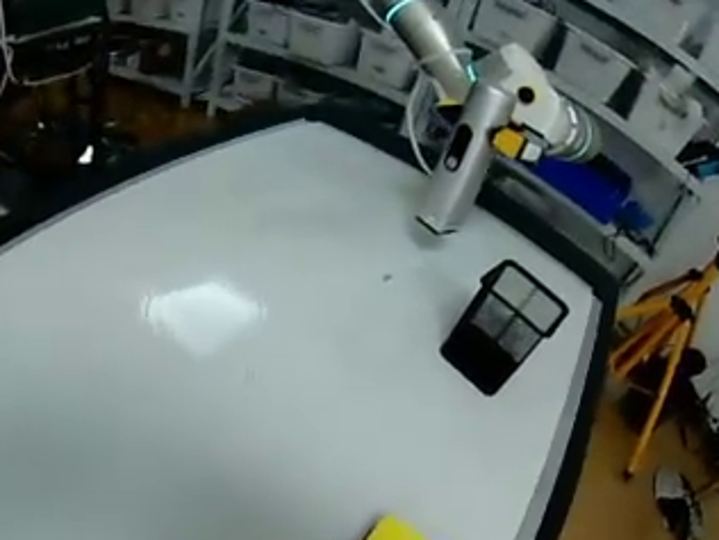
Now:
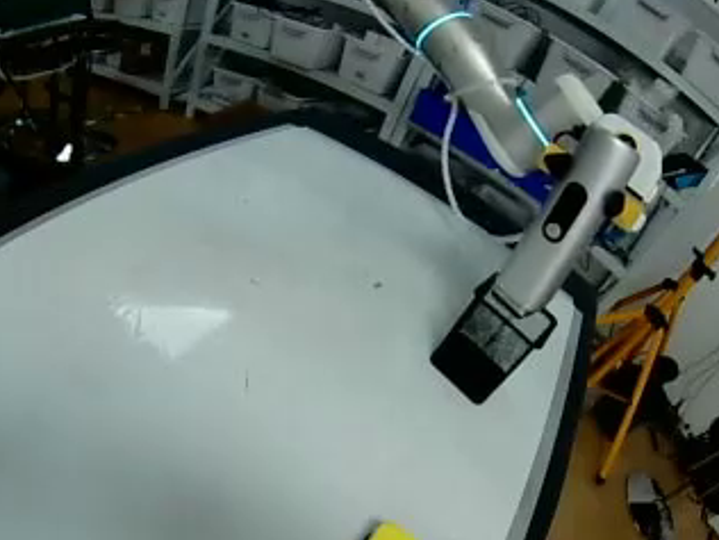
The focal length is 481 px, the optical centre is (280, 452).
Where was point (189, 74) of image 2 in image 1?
[209, 73]
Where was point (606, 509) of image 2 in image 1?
[634, 505]
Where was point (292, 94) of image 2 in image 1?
[311, 90]
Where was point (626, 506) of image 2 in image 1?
[655, 502]
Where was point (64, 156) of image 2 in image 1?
[86, 158]
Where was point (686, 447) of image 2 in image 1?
[714, 442]
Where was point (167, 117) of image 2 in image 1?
[189, 116]
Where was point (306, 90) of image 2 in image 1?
[325, 85]
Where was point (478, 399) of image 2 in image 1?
[490, 391]
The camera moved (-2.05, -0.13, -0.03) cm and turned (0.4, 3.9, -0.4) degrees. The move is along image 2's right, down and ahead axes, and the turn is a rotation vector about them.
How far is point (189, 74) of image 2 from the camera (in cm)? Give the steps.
Match in image 1: (209, 73)
Lens distortion: too large to triangulate
Estimated depth ≈ 210.3 cm
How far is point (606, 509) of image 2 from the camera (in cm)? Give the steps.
Match in image 1: (634, 505)
Lens distortion: too large to triangulate
Estimated depth ≈ 154.9 cm
